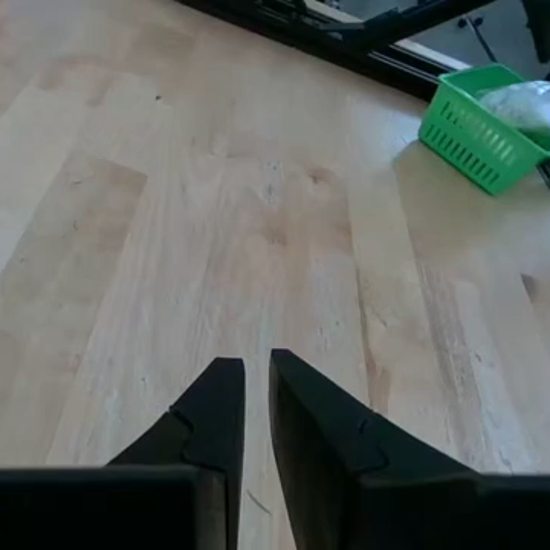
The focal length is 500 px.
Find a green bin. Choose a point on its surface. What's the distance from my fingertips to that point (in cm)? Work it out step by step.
Where the fingertips would meet: pixel (254, 366), depth: about 11.0 cm
Green bin: pixel (474, 139), depth: about 42.0 cm
Forward = object depth - fingertip depth = 42.0 - 11.0 = 31.0 cm
Right of the fingertips: about 21.7 cm
Down from the fingertips: about -13.9 cm
Total distance = sqrt(forward^2 + right^2 + down^2) = sqrt(31.0^2 + 21.7^2 + (-13.9)^2) = 40.3 cm
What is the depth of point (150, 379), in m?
0.22
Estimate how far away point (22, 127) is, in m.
0.30
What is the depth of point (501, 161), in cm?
41.3
